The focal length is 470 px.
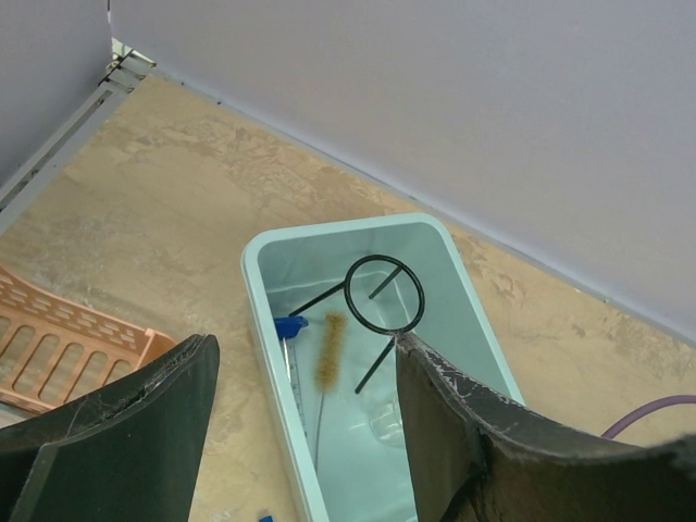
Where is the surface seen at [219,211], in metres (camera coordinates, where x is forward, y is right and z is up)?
(0.567, -0.158, 0.060)

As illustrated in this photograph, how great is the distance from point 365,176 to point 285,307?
25.1 cm

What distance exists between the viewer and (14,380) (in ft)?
1.34

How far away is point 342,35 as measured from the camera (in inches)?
20.89

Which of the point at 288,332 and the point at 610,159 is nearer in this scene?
the point at 288,332

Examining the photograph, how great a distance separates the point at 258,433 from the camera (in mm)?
467

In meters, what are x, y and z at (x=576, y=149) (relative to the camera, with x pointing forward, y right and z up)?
(0.558, 0.269, 0.131)

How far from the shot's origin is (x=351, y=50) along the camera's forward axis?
1.785 feet

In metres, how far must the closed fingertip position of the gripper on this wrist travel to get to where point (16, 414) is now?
0.34

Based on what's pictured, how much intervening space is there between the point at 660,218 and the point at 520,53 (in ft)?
0.95

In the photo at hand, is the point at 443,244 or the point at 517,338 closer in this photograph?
the point at 443,244

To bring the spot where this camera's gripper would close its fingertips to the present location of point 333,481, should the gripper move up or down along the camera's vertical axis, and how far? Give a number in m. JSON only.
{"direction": "down", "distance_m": 0.197}

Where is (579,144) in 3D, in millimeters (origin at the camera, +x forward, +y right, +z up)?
(552, 268, 136)

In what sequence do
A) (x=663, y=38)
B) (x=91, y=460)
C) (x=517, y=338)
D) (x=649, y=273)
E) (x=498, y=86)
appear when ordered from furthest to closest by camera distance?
1. (x=649, y=273)
2. (x=517, y=338)
3. (x=498, y=86)
4. (x=663, y=38)
5. (x=91, y=460)

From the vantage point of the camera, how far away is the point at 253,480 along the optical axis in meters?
0.45

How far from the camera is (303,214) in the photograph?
607mm

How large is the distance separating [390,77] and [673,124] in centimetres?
30.6

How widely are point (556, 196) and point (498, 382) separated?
30.6cm

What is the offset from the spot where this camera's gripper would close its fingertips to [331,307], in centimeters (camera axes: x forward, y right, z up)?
(40.8, -0.7, -2.9)

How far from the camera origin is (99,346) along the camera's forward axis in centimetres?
44.6

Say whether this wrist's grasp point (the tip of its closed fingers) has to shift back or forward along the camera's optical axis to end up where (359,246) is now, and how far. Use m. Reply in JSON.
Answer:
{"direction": "forward", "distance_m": 0.322}

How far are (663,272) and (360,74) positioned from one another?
507 millimetres

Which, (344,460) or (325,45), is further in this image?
(325,45)

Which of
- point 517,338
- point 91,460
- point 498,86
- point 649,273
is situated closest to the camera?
point 91,460

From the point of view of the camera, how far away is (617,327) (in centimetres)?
70.9

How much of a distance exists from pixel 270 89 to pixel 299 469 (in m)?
0.48

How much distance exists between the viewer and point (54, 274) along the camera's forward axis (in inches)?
18.38
